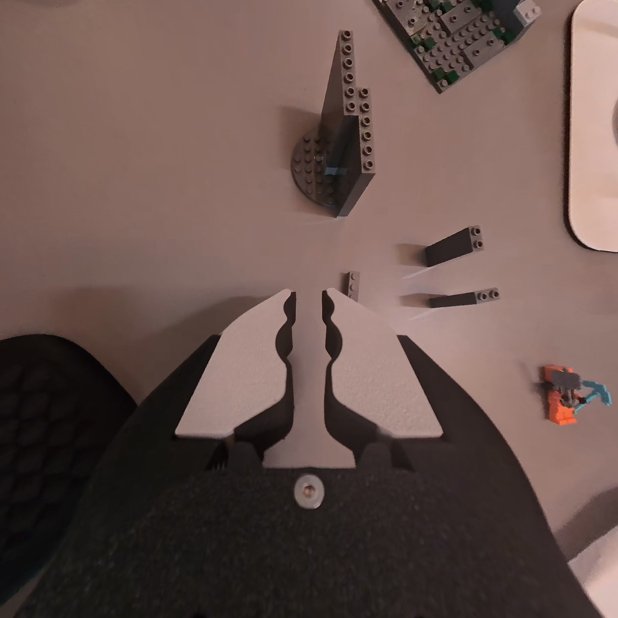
dist the spot at (336, 167) to the spot at (249, 193)?
A) 3.9 cm B) 1.3 cm C) 2.3 cm D) 6.7 cm
-> D) 6.7 cm
From the spot at (358, 425), how far is the spot at (246, 322)?
A) 11.3 cm B) 5.7 cm C) 22.6 cm D) 45.2 cm
-> B) 5.7 cm
Tell me the distance from the viewpoint to the spot at (336, 167).
A) 19.0 cm B) 8.7 cm
-> A) 19.0 cm
